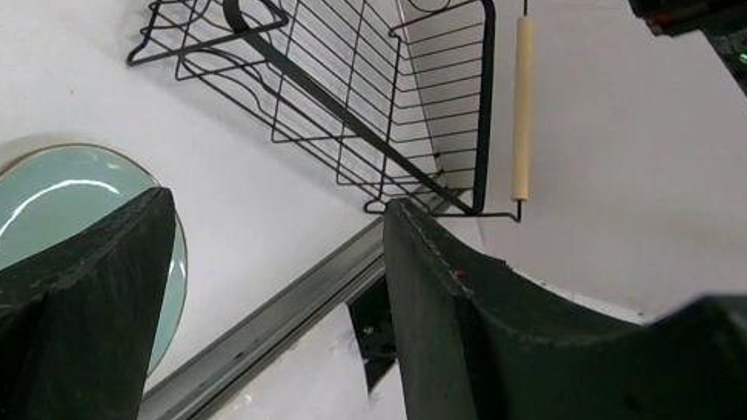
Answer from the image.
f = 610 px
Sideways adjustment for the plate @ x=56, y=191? left: 0.178 meters
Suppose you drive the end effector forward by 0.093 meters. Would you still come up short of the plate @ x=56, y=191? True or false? true
